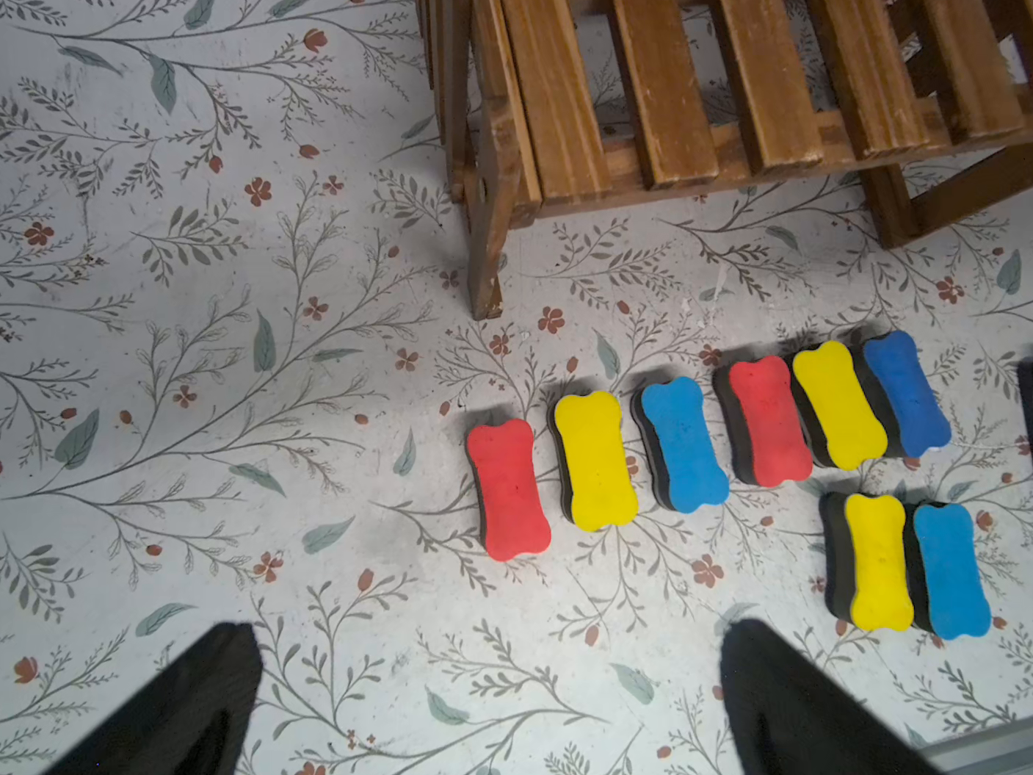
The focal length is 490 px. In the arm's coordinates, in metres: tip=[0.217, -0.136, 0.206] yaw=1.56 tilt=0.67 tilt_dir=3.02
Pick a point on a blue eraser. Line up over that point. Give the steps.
Blue eraser: at (670, 405)
Going straight down, the gripper lands at: (453, 528)
Gap right in the picture ≈ 0.124 m
Gap up in the picture ≈ 0.065 m
Picture right, in the arm's axes = (cos(yaw), sin(yaw)) = (cos(1.56), sin(1.56)) = (0.011, 1.000)
Picture up, in the arm's axes = (-sin(yaw), cos(yaw)) = (-1.000, 0.011)
Move = gap right · picture right + gap up · picture up = 0.124 · (0.011, 1.000) + 0.065 · (-1.000, 0.011) = (-0.064, 0.125) m
Goal = tip + move = (0.217, -0.136) + (-0.064, 0.125) = (0.153, -0.011) m
Length of the move = √((-0.064)² + 0.125²) = 0.140 m
Lined up before the move (within 0.02 m)? 0.140 ≥ 0.02, so no
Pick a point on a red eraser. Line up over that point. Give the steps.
Red eraser: at (499, 447)
Going straight down, the gripper lands at: (453, 528)
Gap right in the picture ≈ 0.025 m
Gap up in the picture ≈ 0.042 m
Picture right, in the arm's axes = (cos(yaw), sin(yaw)) = (cos(1.56), sin(1.56)) = (0.011, 1.000)
Picture up, in the arm's axes = (-sin(yaw), cos(yaw)) = (-1.000, 0.011)
Move = gap right · picture right + gap up · picture up = 0.025 · (0.011, 1.000) + 0.042 · (-1.000, 0.011) = (-0.042, 0.025) m
Goal = tip + move = (0.217, -0.136) + (-0.042, 0.025) = (0.175, -0.111) m
Length of the move = √((-0.042)² + 0.025²) = 0.049 m
Lined up before the move (within 0.02 m)? 0.049 ≥ 0.02, so no
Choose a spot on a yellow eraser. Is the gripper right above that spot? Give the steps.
Yellow eraser: at (587, 416)
Going straight down, the gripper lands at: (453, 528)
Gap right in the picture ≈ 0.075 m
Gap up in the picture ≈ 0.059 m
Picture right, in the arm's axes = (cos(yaw), sin(yaw)) = (cos(1.56), sin(1.56)) = (0.011, 1.000)
Picture up, in the arm's axes = (-sin(yaw), cos(yaw)) = (-1.000, 0.011)
Move = gap right · picture right + gap up · picture up = 0.075 · (0.011, 1.000) + 0.059 · (-1.000, 0.011) = (-0.058, 0.076) m
Goal = tip + move = (0.217, -0.136) + (-0.058, 0.076) = (0.159, -0.060) m
Length of the move = √((-0.058)² + 0.076²) = 0.096 m
Lined up (within 0.02 m)? 0.096 ≥ 0.02, so no
